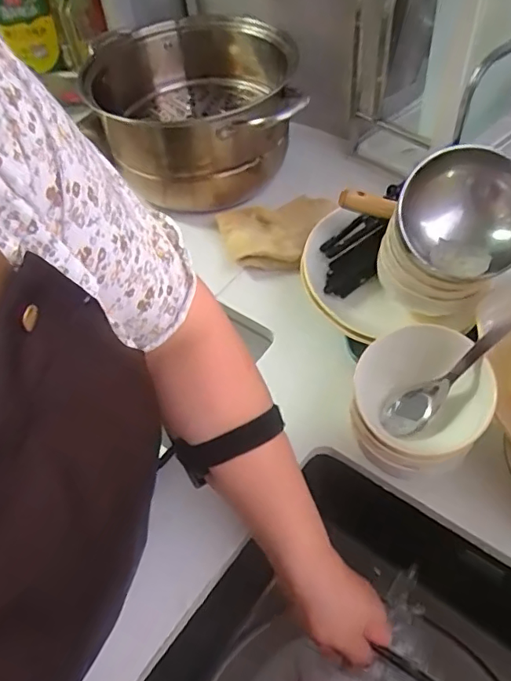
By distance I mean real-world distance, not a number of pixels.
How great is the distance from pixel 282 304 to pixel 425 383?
0.730 ft

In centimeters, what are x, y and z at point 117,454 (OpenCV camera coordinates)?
(-7.7, 6.3, 29.6)

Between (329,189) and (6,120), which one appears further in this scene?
(329,189)

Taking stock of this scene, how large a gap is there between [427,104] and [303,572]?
0.64 meters

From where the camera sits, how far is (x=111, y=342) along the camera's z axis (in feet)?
0.95

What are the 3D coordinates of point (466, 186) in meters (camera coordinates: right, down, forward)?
(0.190, -0.139, 0.481)

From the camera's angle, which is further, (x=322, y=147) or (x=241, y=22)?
(x=322, y=147)

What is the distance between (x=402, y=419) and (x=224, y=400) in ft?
0.57

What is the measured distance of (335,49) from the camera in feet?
2.46

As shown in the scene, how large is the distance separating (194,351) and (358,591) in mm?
231

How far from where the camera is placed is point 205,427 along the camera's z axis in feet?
1.30

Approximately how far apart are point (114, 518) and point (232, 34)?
0.69 meters

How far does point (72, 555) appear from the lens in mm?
268

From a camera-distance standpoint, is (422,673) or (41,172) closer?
(41,172)

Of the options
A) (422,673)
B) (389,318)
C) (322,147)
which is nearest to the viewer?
(422,673)

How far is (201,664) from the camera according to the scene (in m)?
0.58

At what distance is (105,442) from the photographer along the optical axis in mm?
285

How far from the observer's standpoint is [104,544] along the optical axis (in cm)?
29.6

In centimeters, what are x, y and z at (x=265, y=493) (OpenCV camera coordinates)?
(0.8, 11.6, 40.5)

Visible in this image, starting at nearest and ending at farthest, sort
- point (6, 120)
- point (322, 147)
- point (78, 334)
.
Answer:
1. point (6, 120)
2. point (78, 334)
3. point (322, 147)

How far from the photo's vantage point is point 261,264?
0.67m

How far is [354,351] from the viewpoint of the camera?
0.60m

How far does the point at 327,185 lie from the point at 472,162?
422mm
